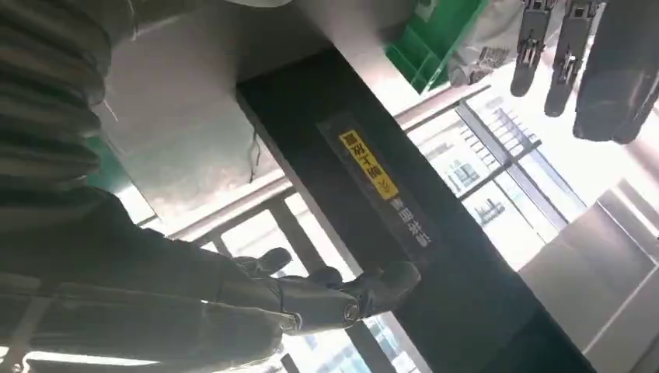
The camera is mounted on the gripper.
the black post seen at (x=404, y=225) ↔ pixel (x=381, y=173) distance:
0.064 metres
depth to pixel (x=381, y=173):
0.379 metres
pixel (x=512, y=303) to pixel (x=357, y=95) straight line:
0.287 metres
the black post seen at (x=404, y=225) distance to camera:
0.358 metres
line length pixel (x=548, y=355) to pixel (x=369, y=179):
0.245 metres
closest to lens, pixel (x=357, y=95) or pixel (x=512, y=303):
pixel (x=512, y=303)
